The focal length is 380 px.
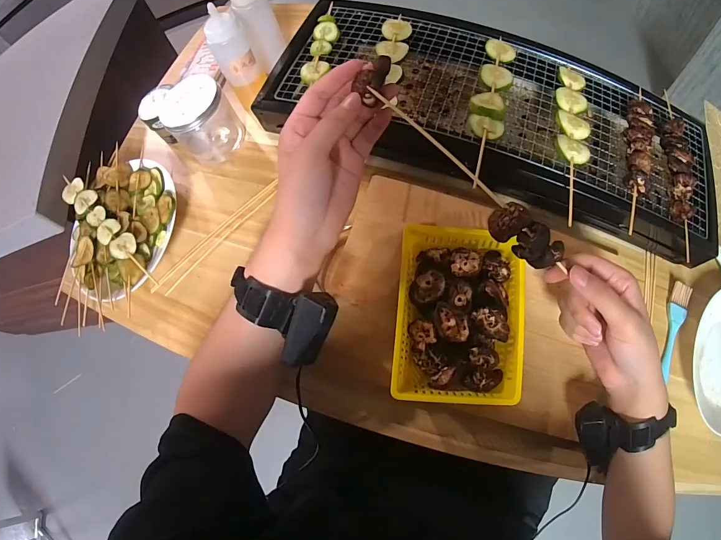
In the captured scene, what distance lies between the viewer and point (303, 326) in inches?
12.74

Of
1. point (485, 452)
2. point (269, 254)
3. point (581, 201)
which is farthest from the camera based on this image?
point (581, 201)

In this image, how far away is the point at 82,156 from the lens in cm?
46.9

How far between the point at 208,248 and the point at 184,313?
0.087 metres

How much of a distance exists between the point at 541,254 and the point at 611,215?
8.54 inches

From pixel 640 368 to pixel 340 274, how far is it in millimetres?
313

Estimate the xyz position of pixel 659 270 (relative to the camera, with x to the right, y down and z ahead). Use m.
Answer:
(0.387, -0.004, 0.382)

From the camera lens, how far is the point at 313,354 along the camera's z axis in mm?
339

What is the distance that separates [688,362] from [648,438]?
179 mm

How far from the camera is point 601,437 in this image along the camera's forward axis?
0.291 meters

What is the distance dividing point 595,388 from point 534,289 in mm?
135

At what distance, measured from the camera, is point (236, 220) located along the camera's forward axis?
0.458 metres

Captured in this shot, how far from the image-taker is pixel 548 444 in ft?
1.144

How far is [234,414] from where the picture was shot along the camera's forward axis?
0.345 meters

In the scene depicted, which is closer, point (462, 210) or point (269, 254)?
point (269, 254)

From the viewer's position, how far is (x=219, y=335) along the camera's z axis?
0.339 metres

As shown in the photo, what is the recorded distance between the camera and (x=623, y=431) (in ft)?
0.931

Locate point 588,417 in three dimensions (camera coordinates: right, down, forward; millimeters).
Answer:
(218, 140, 298)

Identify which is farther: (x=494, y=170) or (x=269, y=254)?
(x=494, y=170)

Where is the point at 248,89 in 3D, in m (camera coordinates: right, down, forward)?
(-0.155, -0.249, 0.467)

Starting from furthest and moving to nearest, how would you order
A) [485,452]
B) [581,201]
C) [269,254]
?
[581,201] > [485,452] > [269,254]

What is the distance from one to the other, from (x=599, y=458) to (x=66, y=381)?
1.656 metres
